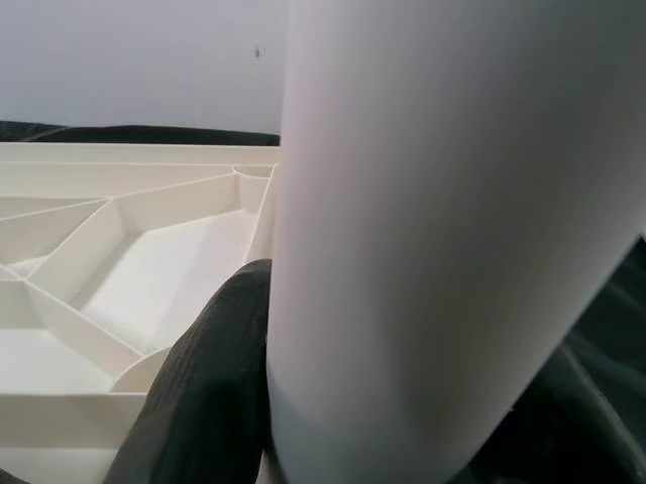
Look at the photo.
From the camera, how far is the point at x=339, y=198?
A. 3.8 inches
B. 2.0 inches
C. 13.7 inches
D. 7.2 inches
B.
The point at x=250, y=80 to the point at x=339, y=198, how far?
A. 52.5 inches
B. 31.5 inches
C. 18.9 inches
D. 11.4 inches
C.
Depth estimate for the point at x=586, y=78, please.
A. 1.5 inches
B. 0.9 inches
A.
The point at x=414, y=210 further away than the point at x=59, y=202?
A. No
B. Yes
A.
